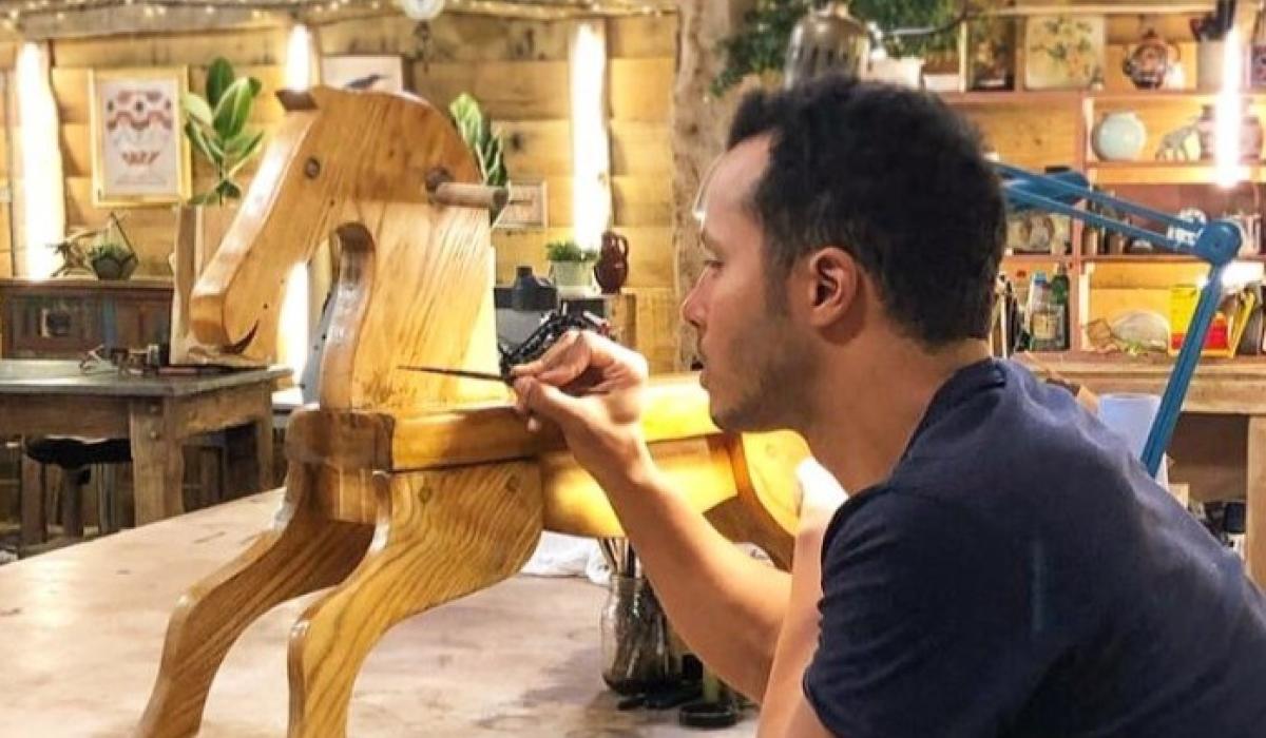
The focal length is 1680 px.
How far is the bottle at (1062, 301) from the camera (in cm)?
540.4
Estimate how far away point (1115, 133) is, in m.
5.86
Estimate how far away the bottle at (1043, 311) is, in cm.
449.2
